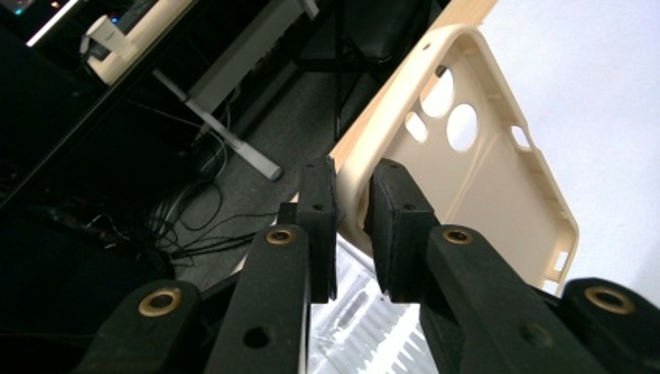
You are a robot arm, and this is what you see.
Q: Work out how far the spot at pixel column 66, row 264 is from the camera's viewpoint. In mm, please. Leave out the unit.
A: 1135
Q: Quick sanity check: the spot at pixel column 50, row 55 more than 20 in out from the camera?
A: yep
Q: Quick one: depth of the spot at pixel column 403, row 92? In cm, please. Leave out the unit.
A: 11.7
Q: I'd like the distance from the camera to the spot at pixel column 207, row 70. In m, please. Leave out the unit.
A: 1.476
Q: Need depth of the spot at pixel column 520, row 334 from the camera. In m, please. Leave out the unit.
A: 0.051
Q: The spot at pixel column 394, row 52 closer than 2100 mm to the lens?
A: yep
